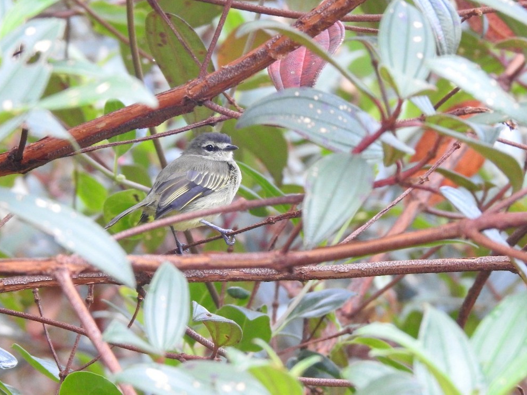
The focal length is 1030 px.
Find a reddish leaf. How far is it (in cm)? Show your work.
Location: (305, 61)
Edges: (275, 85), (343, 30)
Span in pixels = √((343 − 275)² + (85 − 30)²) = 87 px
True span ≈ 6.4 cm
Distance = focal length × true span / span in pixels = 1030 × 6.4 / 87 = 75.8 cm
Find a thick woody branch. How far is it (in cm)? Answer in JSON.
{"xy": [180, 93], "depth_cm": 72.4}
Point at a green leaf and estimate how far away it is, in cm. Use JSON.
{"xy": [67, 230], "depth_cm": 52.1}
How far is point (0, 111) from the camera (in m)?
0.513
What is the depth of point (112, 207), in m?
0.976
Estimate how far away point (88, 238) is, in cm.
52.2
